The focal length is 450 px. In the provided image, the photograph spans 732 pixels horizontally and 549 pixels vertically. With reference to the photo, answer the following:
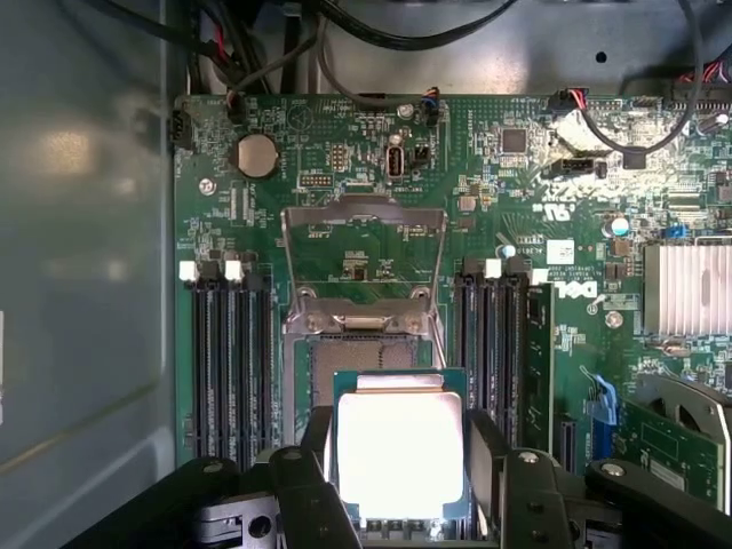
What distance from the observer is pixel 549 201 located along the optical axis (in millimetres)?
215

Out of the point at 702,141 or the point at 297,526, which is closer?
the point at 297,526

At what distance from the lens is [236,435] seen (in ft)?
0.707

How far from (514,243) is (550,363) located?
0.200 feet

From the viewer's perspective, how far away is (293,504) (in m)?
0.082

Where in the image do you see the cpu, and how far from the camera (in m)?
(399, 440), 0.135 m

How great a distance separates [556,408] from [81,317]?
0.206m

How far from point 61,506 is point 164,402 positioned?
73mm

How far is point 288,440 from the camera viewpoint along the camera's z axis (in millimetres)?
215

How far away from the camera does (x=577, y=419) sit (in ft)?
0.716

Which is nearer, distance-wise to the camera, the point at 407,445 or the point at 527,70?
the point at 407,445

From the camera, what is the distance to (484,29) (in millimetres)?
225

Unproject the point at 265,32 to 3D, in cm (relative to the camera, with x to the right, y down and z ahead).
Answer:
(-5.1, -12.7, 23.0)

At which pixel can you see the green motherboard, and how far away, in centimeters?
(515, 184), 21.5 centimeters

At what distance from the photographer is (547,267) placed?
216 millimetres

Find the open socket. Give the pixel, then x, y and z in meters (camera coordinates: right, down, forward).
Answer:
(364,348), at (0.000, 0.032, 0.211)

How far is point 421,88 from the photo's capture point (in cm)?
22.6

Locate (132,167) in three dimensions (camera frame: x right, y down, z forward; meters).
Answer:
(-0.095, -0.045, 0.181)

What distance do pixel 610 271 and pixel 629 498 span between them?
15.0 cm

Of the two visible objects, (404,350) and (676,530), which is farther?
(404,350)
